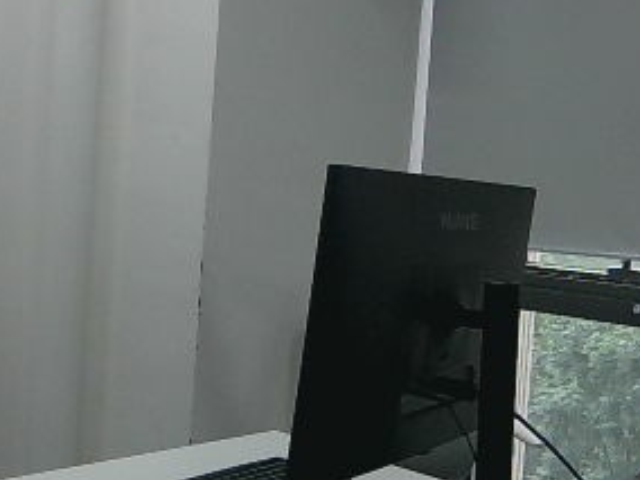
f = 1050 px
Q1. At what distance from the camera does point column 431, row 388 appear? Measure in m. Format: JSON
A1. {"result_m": 1.19}

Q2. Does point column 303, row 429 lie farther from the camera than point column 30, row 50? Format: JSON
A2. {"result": false}

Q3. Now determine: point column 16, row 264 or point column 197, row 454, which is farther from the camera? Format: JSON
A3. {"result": "point column 16, row 264"}

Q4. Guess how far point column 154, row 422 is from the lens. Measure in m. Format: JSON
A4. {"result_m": 2.47}

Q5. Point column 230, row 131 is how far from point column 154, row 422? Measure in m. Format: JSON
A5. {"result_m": 0.71}

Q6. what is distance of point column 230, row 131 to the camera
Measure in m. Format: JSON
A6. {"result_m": 2.41}

